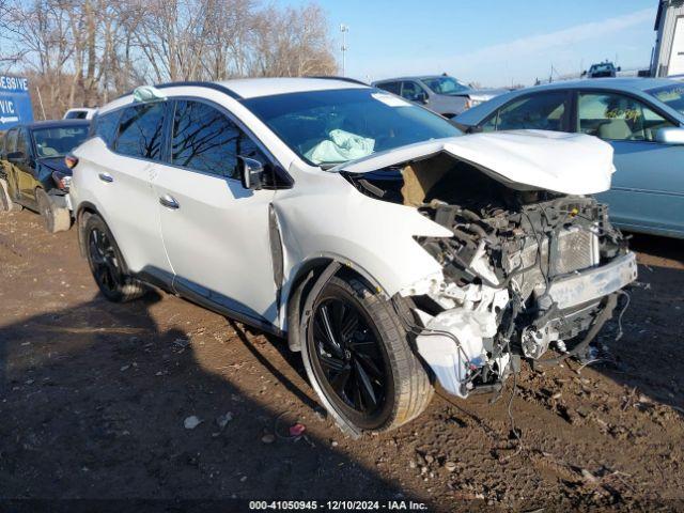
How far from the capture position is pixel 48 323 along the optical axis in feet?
16.4

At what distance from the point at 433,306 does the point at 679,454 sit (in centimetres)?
145

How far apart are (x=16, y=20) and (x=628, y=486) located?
26.7 metres

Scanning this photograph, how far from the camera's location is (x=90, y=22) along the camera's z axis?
82.3 ft

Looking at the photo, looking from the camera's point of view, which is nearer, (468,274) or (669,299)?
(468,274)

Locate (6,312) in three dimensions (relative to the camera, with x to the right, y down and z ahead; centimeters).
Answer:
(-321, 54, 530)

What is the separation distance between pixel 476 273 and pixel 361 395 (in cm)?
95

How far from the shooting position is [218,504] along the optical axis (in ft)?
8.60

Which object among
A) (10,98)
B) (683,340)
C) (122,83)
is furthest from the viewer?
(122,83)

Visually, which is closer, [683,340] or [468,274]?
[468,274]

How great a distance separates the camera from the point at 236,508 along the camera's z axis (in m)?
2.59

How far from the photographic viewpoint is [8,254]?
751 centimetres

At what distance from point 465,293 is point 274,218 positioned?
4.01 feet

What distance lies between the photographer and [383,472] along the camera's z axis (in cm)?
274

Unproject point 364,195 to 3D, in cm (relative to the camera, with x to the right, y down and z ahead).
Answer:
(12, -31, 279)

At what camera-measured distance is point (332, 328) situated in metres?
3.01

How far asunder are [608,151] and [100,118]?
179 inches

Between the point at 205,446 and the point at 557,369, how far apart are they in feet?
7.34

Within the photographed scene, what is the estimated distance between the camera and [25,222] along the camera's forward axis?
31.4 ft

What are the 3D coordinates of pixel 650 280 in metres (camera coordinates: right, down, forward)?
(2.69, 0.21, 4.83)

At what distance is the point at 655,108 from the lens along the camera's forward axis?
511 centimetres

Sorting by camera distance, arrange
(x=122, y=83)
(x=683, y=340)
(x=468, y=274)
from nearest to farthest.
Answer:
1. (x=468, y=274)
2. (x=683, y=340)
3. (x=122, y=83)

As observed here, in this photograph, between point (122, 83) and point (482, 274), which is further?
point (122, 83)
